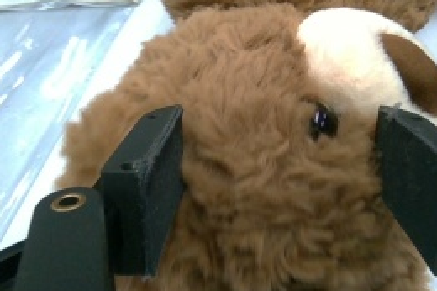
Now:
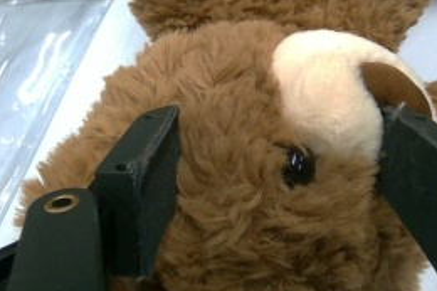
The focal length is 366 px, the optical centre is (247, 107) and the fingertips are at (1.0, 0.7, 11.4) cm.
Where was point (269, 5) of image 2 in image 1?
out of view
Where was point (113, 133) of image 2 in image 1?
[146, 87]
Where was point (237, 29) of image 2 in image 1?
[264, 9]
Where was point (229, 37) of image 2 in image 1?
[257, 14]
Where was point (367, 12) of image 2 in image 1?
[381, 7]
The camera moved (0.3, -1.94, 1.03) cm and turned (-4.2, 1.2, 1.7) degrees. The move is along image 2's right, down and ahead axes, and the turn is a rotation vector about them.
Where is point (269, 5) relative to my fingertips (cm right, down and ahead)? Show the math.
Same point in image 1: out of view, so can't triangulate
Depth ≈ 17.6 cm
Right of the camera = (x - centre x) * depth / focal length = (269 - 247) * 17.6 / 366 = 1.1 cm
Down from the camera = (y - centre y) * depth / focal length = (5 - 107) * 17.6 / 366 = -4.9 cm
Offset = (right, down, depth) - fingertips = (1.1, -4.9, 17.6) - (1.0, 0.7, 11.4) = (0.1, -5.6, 6.2) cm
Between the fingers? no
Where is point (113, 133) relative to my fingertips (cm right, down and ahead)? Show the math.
Same point in image 1: (146, 87)
Lens distortion: small
Corrected for the turn = (146, 87) rotated by (4.2, -1.2, -1.7) degrees = (136, 63)
Disparity in y = 63 - 133 = -70 px
Pixels from centre = 63 - 107 = -44 px
Depth = (focal length * move down - pixels from centre * move ahead) / disparity = (366 * (-1.94) - (-44) * 1.03) / (-70) = (-710.04 - (-45.32)) / (-70) = -664.72 / (-70) = 9.5 cm
Right of the camera = (x - centre x) * depth / focal length = (113 - 247) * 9.5 / 366 = -3.5 cm
Down from the camera = (y - centre y) * depth / focal length = (133 - 107) * 9.5 / 366 = 0.7 cm
Offset = (right, down, depth) - fingertips = (-3.5, 0.7, 9.5) - (1.0, 0.7, 11.4) = (-4.5, 0.0, -1.9) cm
Between the fingers? maybe
